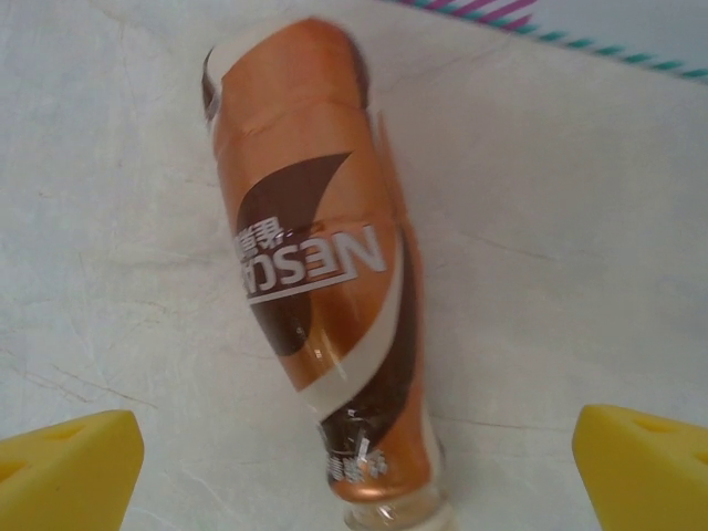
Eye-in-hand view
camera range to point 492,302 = 161 mm
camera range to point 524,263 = 163 mm
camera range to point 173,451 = 161 mm
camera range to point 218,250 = 174 mm
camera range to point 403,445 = 120 mm
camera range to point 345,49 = 122 mm
